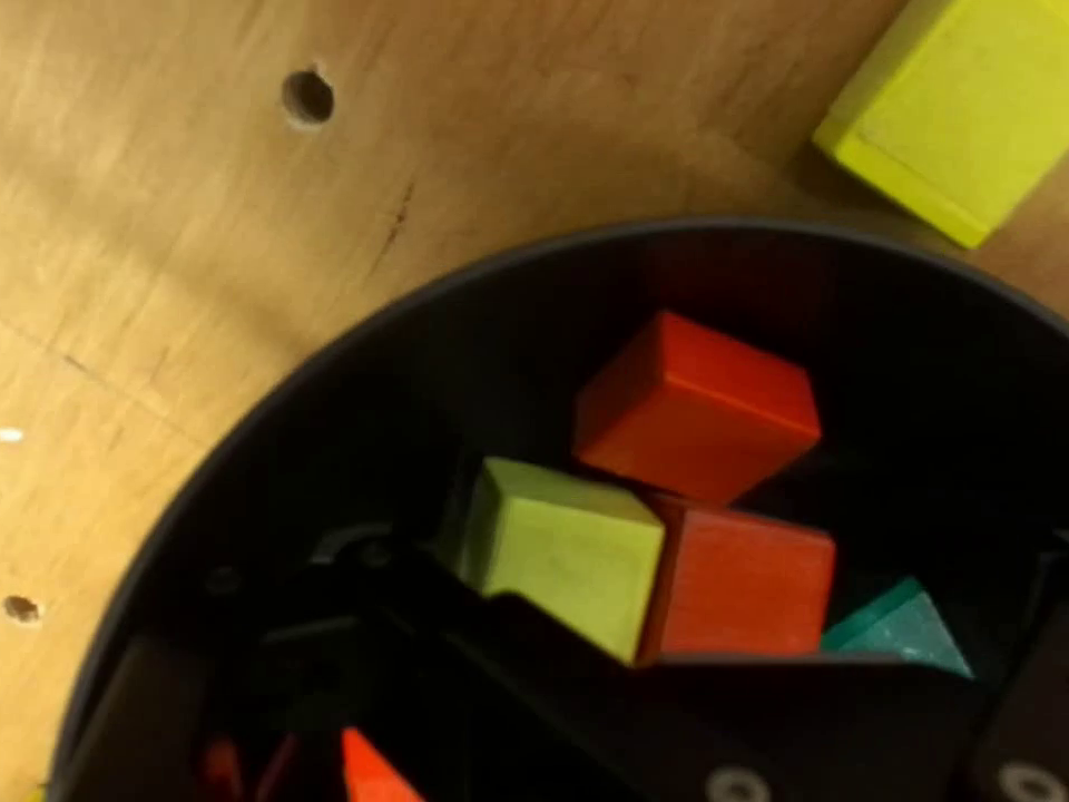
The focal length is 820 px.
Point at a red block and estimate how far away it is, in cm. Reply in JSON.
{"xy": [696, 413], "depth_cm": 13.3}
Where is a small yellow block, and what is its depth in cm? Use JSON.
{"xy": [988, 79], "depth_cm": 11.7}
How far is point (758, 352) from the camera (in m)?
0.141
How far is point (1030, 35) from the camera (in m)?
0.114
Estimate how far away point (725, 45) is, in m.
0.138
